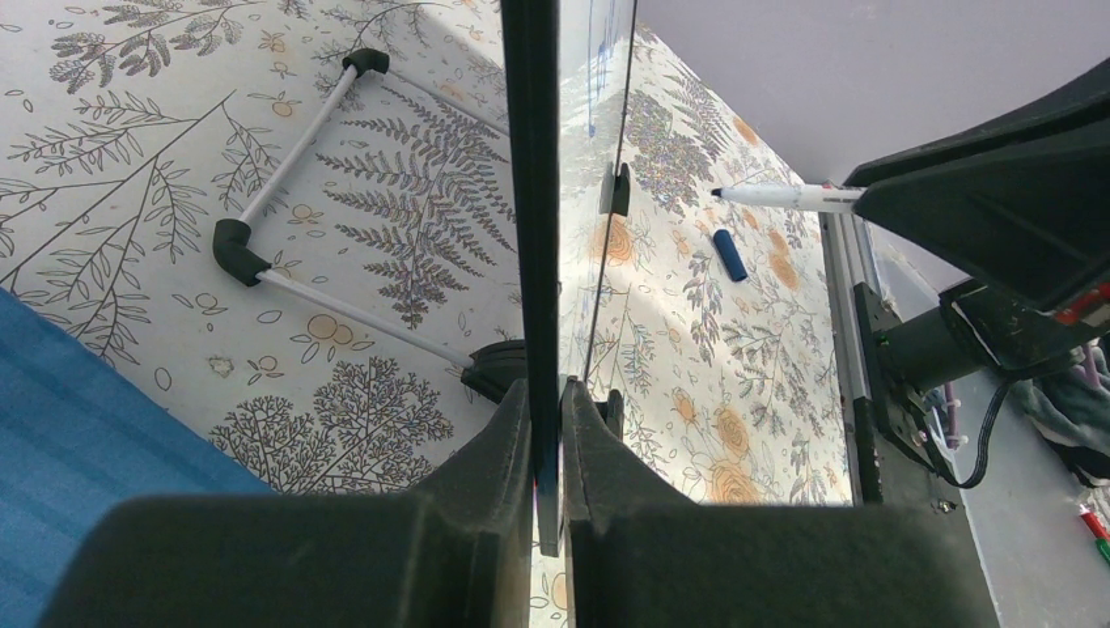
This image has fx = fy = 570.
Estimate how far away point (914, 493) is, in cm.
41.1
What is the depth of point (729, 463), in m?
0.312
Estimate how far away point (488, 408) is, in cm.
23.4
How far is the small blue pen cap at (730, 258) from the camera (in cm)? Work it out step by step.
True size ≈ 4.5 cm
Edge pixels: (718, 230), (740, 280)
Size in the image = sqrt((740 - 718)^2 + (280 - 230)^2) = 55 px
Depth = focal length * true size / size in the image = 570 * 4.5 / 55 = 46.6 cm
